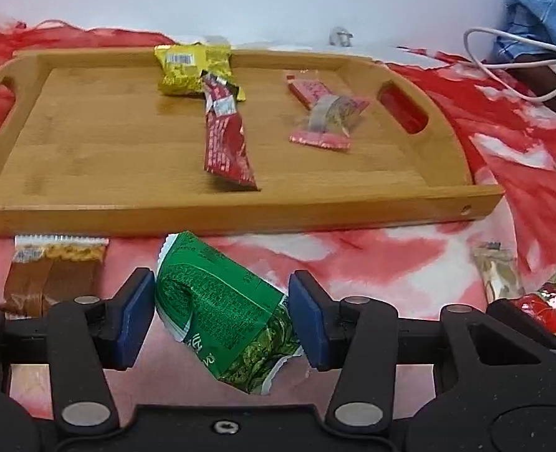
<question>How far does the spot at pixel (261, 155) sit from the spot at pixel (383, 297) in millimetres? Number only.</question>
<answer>137</answer>
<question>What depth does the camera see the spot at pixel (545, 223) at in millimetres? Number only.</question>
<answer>327</answer>
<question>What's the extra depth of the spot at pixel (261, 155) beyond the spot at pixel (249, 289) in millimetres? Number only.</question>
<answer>186</answer>
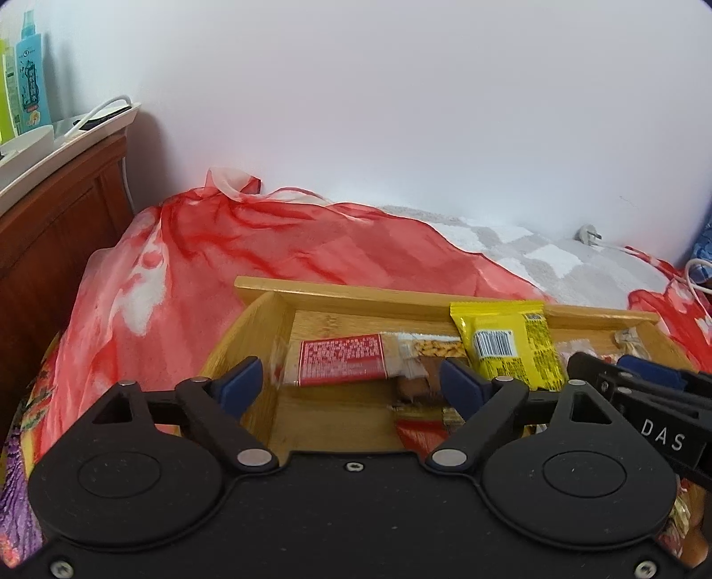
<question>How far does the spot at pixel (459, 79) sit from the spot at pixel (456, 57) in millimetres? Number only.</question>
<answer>27</answer>
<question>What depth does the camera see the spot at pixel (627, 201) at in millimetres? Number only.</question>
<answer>375</answer>
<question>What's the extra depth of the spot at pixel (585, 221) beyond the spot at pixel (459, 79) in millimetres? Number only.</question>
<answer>99</answer>
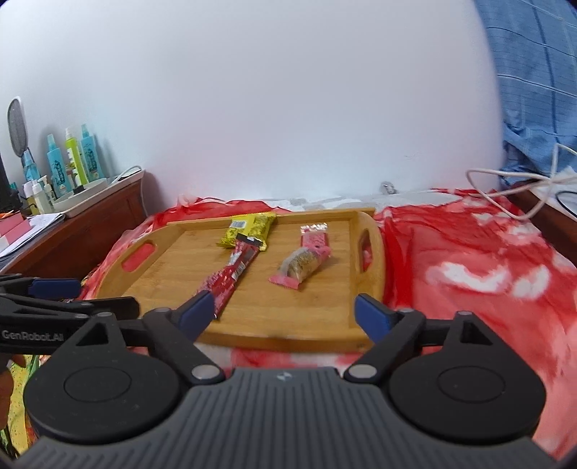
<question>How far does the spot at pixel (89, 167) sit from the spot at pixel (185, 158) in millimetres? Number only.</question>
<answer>326</answer>
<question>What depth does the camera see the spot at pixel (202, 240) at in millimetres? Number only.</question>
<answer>433</answer>
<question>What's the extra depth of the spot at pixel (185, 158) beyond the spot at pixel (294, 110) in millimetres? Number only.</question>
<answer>109</answer>
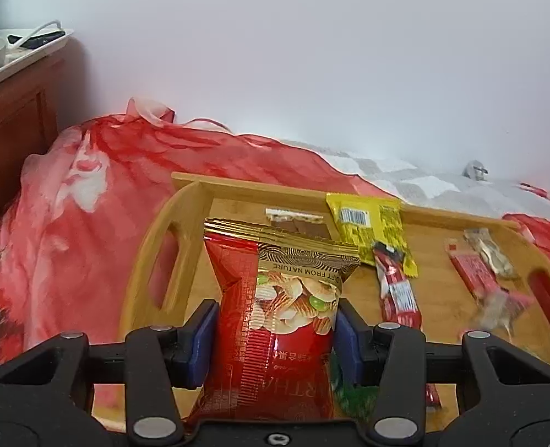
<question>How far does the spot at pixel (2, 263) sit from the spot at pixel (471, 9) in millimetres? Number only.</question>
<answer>631</answer>
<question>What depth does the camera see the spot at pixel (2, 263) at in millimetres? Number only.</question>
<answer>297</answer>
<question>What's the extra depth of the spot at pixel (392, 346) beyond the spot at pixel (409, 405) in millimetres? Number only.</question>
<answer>25</answer>
